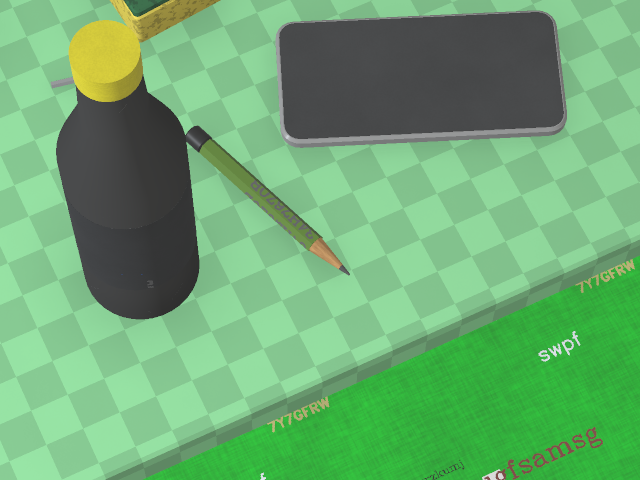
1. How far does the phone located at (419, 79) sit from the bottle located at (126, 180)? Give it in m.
0.241m.
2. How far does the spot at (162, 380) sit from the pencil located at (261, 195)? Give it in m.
0.111m.
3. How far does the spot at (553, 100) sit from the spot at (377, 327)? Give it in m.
0.159m.
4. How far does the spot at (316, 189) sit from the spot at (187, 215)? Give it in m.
0.121m.
